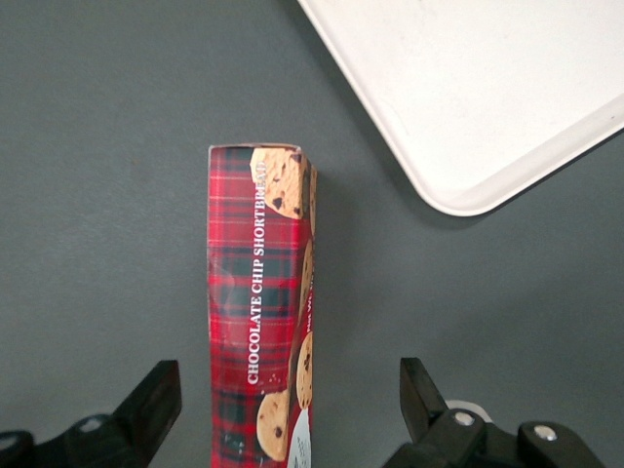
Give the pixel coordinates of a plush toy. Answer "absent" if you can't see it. absent
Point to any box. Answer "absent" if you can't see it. (259, 312)
